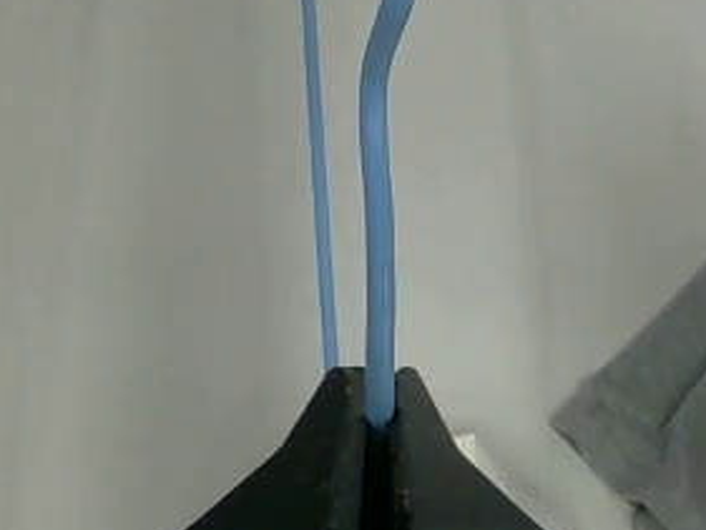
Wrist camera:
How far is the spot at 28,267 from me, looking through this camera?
It's about 20.8 inches away.
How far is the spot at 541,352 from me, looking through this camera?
It's about 21.2 inches away.
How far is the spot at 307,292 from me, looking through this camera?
It's about 21.2 inches away.
